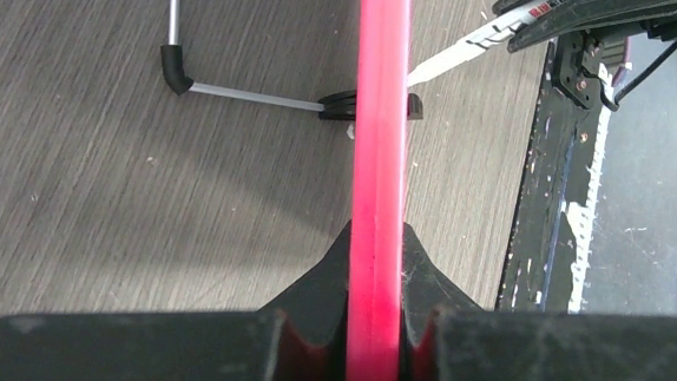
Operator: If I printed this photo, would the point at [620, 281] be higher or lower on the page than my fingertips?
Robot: Lower
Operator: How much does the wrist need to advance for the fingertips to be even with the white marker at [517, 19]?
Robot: 4.4 inches
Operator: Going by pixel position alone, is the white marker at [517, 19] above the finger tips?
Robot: Yes
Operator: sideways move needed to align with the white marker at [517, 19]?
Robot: Right by 2.4 inches
